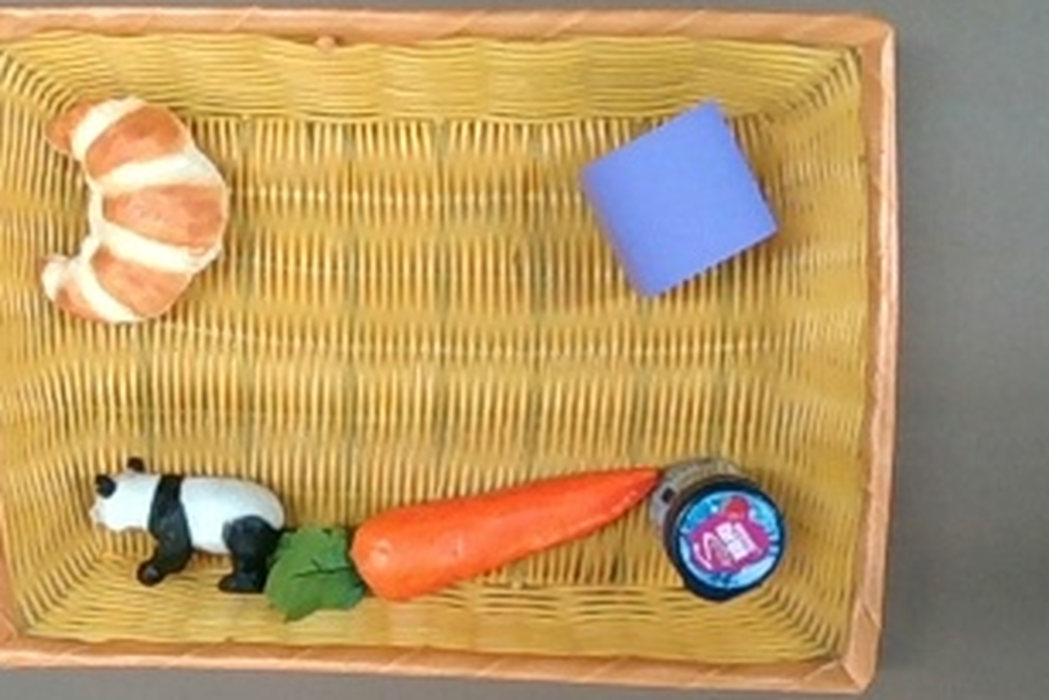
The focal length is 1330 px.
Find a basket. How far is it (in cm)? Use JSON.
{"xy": [415, 326], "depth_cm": 61.6}
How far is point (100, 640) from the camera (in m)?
0.60
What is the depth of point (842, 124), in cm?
55.4
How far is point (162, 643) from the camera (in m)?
0.59
